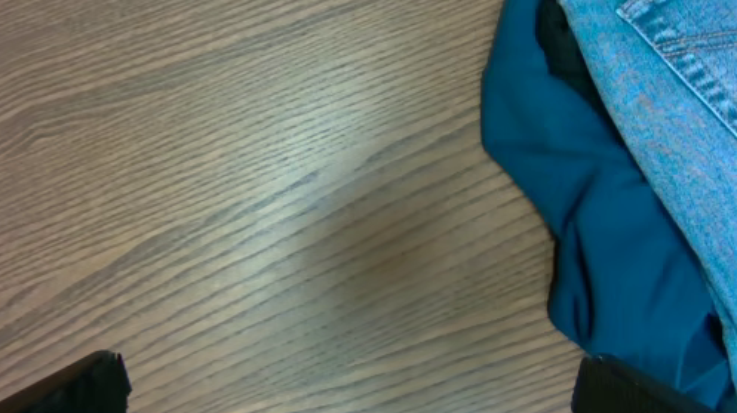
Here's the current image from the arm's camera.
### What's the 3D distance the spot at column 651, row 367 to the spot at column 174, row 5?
0.356 m.

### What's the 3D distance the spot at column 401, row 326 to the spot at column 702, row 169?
0.187 m.

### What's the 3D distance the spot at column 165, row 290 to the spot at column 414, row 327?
0.156 m.

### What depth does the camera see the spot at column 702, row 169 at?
0.259 m.

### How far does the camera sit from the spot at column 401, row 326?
0.300 m.

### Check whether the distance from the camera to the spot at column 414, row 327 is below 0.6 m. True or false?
True.

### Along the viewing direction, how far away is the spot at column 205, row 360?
0.296 m.

